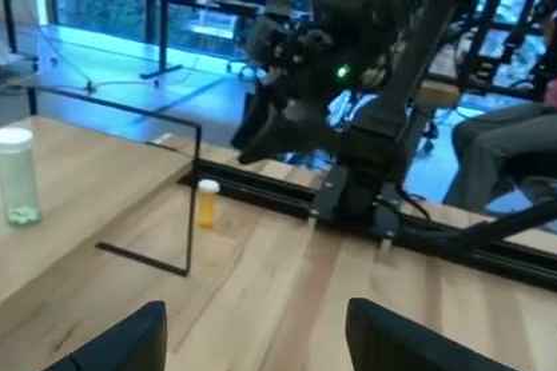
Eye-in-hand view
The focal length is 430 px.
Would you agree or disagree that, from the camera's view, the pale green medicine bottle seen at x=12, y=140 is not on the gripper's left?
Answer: disagree
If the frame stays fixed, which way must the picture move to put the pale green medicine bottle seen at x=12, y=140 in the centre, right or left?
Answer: right
